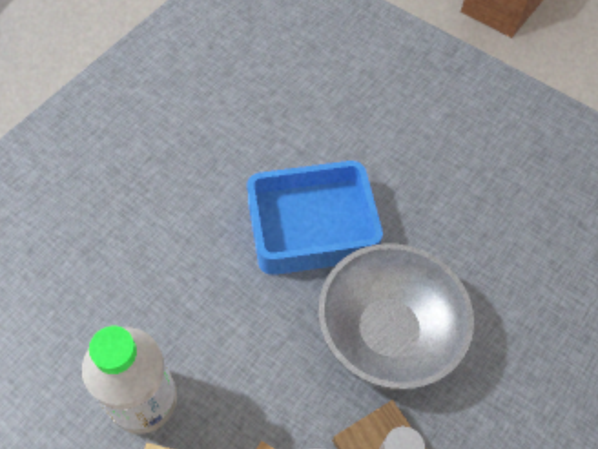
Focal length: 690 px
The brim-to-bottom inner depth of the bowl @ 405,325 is 3.5 cm.
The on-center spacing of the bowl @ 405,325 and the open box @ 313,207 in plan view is 12.3 cm.
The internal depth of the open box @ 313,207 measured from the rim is 2.5 cm.
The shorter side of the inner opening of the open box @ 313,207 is 8.0 cm.
